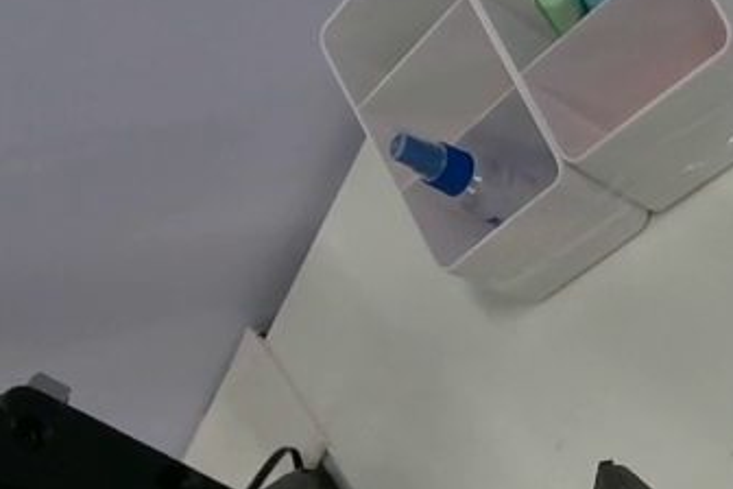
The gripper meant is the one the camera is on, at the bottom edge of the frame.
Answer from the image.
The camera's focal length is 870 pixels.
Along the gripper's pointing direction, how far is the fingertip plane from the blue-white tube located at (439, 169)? 258 millimeters
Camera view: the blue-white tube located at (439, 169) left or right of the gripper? left
